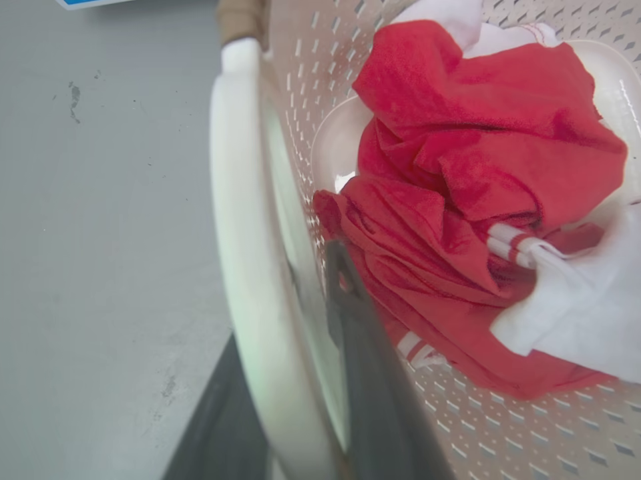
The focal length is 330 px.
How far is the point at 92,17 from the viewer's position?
0.29 meters

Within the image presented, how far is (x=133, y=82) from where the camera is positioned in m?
0.28

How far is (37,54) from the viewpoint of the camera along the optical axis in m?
0.29

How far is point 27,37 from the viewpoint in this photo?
0.948 feet

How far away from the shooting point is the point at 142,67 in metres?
0.28

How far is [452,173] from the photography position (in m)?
0.16

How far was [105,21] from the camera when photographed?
0.29 meters

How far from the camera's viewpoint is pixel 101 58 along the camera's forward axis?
288 millimetres
